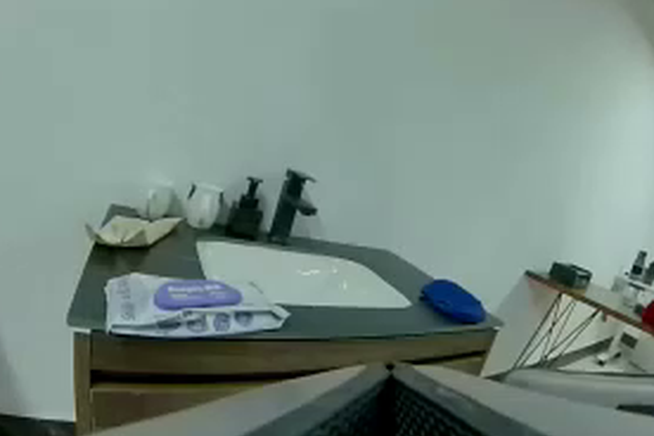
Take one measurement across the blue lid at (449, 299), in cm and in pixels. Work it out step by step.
Real span ≈ 13.8 cm
Edges: (428, 284), (480, 321)
Span in pixels = sqrt((480 - 428)^2 + (321 - 284)^2) = 64 px
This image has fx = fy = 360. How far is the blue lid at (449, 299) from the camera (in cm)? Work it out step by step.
Depth = focal length * real span / span in pixels = 360 * 13.8 / 64 = 77.6 cm
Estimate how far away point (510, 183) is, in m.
1.425
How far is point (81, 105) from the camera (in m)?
0.596
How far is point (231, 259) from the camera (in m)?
0.655
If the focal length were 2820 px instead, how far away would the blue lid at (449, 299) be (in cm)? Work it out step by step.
Depth = focal length * real span / span in pixels = 2820 * 13.8 / 64 = 608.1 cm
